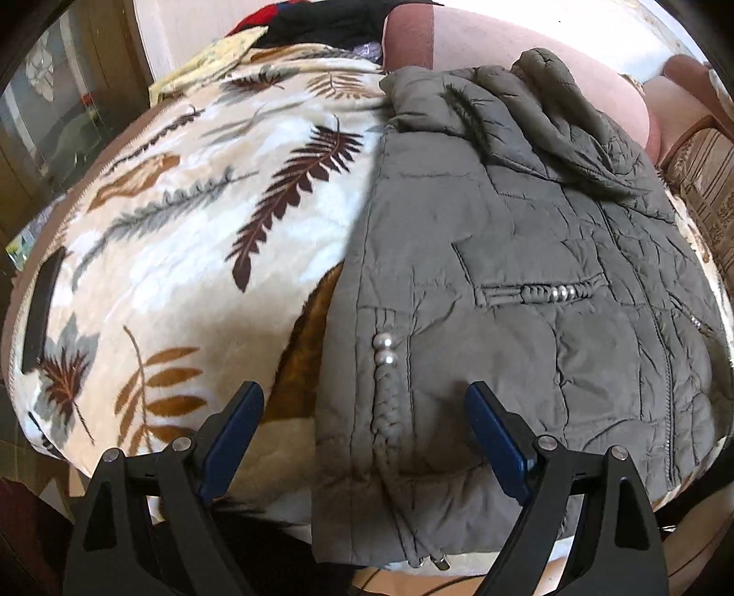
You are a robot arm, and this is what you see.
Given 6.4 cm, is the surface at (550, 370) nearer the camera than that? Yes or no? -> no
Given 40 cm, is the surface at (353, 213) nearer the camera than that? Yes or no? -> yes
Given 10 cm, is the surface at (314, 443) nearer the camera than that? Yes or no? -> no
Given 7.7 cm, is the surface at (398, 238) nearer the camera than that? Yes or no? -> no
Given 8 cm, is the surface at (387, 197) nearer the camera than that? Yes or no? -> no
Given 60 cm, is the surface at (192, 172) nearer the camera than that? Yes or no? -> yes
